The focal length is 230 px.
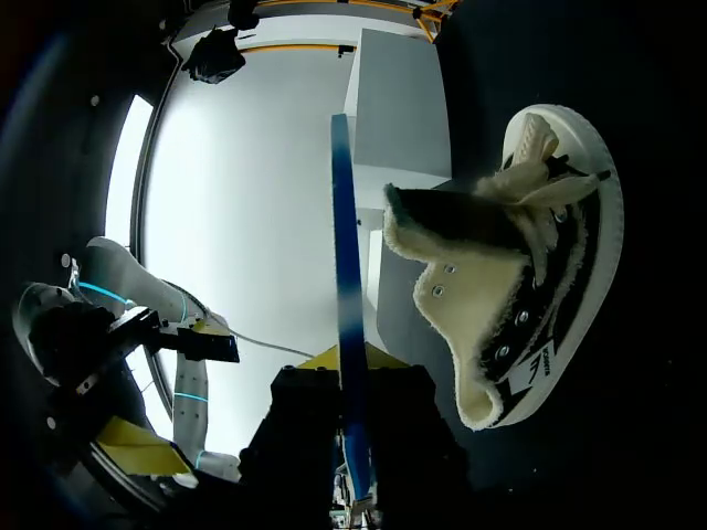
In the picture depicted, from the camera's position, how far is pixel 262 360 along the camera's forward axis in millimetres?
1602

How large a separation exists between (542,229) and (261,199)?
1.594 m

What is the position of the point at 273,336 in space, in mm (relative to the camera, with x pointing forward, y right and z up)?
(1583, -608, -539)

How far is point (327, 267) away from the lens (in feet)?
5.148

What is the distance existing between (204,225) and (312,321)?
3.465 feet

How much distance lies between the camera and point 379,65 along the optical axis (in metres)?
0.262

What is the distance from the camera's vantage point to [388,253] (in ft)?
2.027

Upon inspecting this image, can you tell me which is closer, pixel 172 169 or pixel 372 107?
pixel 372 107

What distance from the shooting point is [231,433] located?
158.9 cm

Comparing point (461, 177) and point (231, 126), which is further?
point (231, 126)

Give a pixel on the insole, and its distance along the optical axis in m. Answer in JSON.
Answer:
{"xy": [347, 320], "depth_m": 0.079}

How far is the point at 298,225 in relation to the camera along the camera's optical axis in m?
1.498

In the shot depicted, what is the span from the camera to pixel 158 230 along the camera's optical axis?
1358 mm

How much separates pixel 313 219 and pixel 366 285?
0.573 metres

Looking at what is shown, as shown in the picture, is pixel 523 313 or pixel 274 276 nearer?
pixel 523 313

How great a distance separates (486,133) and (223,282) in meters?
1.710

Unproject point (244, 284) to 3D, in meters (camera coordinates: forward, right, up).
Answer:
(1.506, -0.783, -0.150)

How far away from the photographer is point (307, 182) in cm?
146.2
